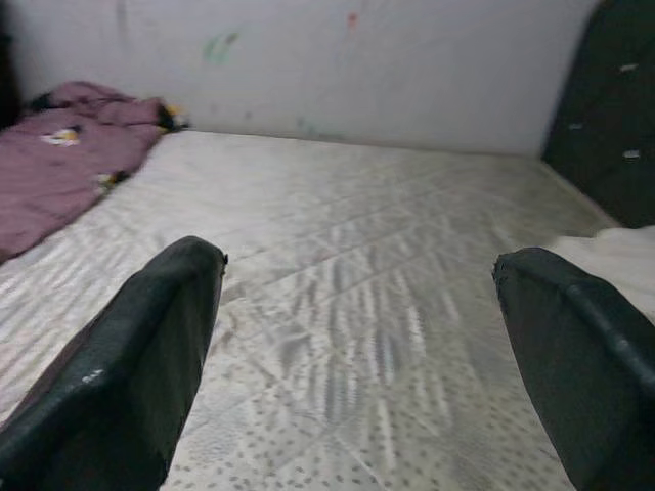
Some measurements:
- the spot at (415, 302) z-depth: 28.7 inches
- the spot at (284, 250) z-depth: 33.2 inches
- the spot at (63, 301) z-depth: 26.4 inches
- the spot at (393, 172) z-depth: 49.8 inches
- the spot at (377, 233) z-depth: 36.6 inches
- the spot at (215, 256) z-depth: 3.7 inches
